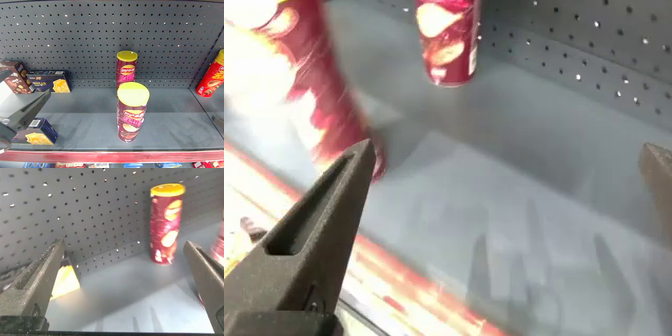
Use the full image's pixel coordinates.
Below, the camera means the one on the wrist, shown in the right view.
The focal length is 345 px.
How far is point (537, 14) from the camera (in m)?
0.402
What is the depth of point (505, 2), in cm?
41.5
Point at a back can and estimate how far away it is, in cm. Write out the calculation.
Location: (447, 26)
Edge pixels: (419, 30), (478, 30)
Size in pixels = 478 − 419 = 59 px
Real size ≈ 6.8 cm
Distance from the camera = focal length × real size / size in pixels = 345 × 6.8 / 59 = 39.8 cm
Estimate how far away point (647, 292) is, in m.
0.311
